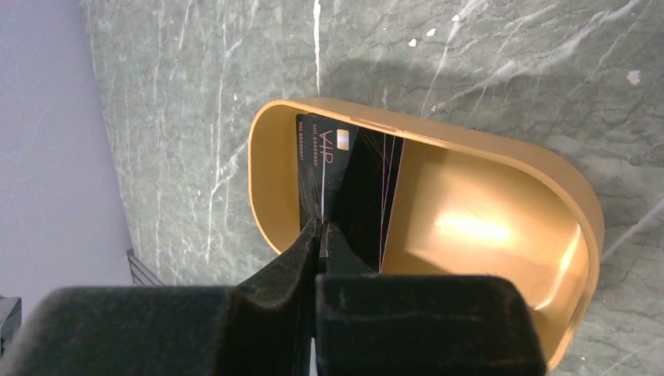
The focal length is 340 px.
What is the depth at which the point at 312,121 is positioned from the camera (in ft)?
0.627

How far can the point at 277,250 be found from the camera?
0.732 feet

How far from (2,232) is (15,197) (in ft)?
0.181

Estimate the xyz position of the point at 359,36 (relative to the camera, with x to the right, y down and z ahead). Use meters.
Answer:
(0.013, -0.087, 0.196)

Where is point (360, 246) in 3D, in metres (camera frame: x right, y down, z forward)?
(0.013, 0.035, 0.197)

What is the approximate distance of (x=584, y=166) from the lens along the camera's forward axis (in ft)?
0.456

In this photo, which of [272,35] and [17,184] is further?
[17,184]

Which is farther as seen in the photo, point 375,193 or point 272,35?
point 272,35

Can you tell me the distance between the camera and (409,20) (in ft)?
0.569

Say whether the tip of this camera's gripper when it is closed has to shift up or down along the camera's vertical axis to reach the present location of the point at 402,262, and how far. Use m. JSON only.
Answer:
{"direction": "down", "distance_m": 0.028}

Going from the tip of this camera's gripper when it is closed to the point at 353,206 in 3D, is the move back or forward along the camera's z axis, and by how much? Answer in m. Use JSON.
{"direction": "forward", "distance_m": 0.042}

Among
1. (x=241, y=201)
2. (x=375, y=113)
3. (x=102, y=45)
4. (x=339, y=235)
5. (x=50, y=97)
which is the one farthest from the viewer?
(x=50, y=97)

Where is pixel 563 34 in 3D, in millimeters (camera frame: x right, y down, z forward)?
(89, -60, 133)

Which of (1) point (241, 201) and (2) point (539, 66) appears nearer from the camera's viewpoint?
(2) point (539, 66)

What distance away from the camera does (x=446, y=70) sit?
6.59 inches

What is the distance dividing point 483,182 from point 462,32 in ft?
0.237

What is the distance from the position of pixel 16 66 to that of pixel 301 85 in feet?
1.698

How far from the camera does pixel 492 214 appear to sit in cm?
16.8

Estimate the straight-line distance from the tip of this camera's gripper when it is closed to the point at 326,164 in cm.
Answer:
5.4

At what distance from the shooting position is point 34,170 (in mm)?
526

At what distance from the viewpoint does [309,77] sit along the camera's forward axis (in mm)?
230

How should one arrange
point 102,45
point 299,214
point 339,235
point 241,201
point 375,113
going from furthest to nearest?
point 102,45 → point 241,201 → point 299,214 → point 375,113 → point 339,235

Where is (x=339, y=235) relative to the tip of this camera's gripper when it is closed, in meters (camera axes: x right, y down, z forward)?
(0.006, -0.001, -0.025)

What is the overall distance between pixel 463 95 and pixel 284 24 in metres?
0.137

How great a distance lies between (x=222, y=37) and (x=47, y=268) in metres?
0.552

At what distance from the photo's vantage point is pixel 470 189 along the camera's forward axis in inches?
6.79

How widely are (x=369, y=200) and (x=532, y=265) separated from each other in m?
0.085
